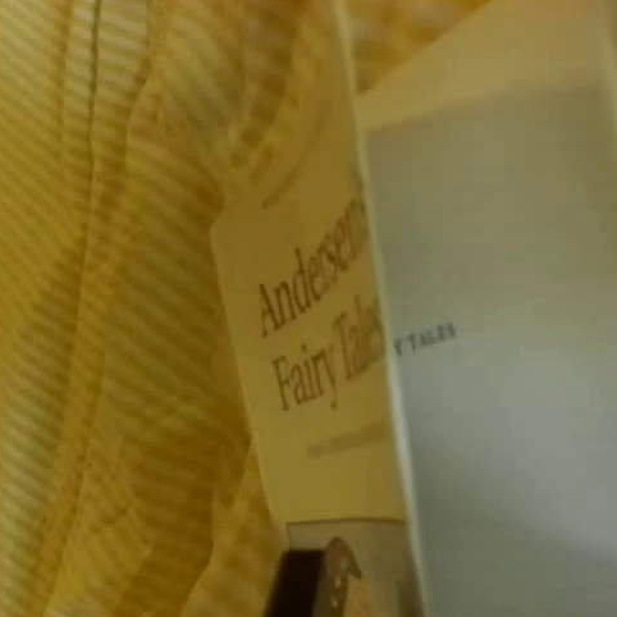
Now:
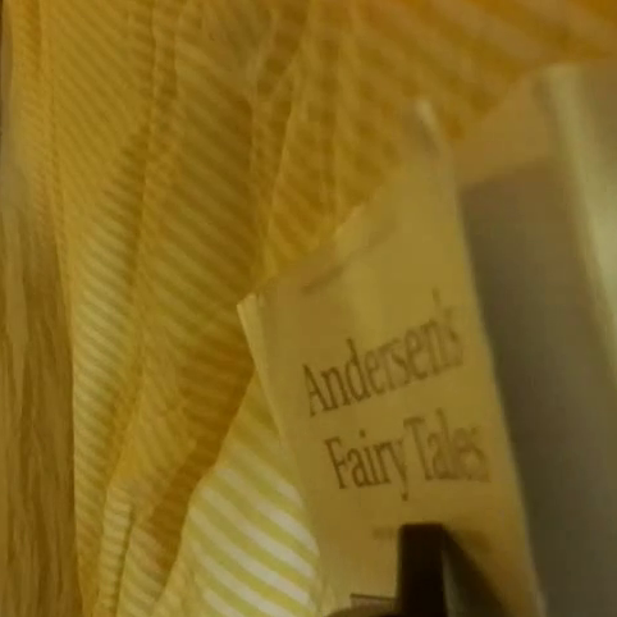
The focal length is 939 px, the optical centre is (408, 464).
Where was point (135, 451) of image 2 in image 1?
[77, 567]
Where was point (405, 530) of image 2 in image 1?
moved
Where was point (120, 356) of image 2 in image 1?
[50, 477]
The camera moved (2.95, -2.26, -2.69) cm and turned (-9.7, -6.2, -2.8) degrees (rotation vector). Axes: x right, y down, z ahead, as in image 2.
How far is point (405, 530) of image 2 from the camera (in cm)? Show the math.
Match in image 1: it moved, so can't triangulate
Estimated depth ≈ 16.1 cm
